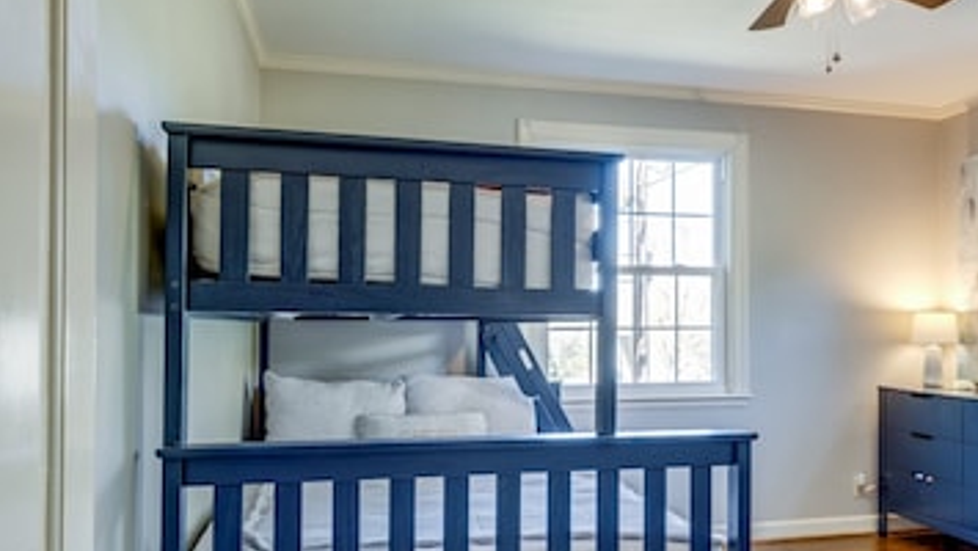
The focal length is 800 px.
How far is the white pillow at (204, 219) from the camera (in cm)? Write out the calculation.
Edge pixels: (204, 179), (203, 276)
Real size ≈ 23.4 cm
Size in pixels = √((204 − 203)² + (276 − 179)²) = 97 px
Distance = focal length × real size ÷ size in pixels = 800 × 23.4 ÷ 97 = 193.0 cm
